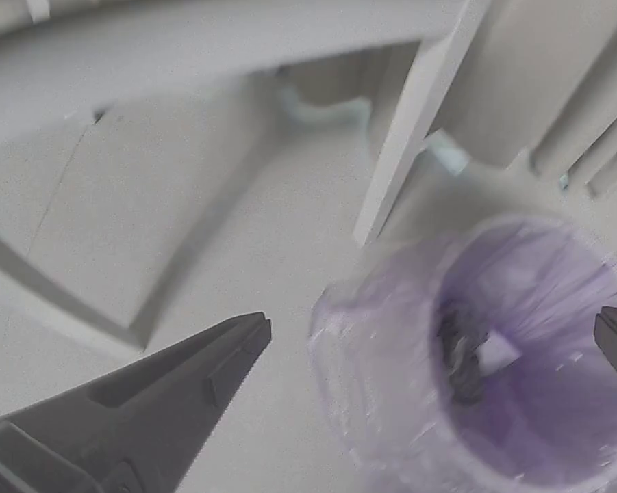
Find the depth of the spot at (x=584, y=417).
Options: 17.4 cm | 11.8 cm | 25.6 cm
25.6 cm
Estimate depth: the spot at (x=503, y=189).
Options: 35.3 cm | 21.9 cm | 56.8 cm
56.8 cm
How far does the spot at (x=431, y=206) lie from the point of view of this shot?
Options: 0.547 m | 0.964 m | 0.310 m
0.547 m
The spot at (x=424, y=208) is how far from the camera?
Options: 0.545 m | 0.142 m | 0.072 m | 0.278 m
0.545 m
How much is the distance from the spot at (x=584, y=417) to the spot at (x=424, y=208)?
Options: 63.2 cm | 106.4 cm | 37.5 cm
37.5 cm
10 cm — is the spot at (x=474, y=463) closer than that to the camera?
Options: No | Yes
No
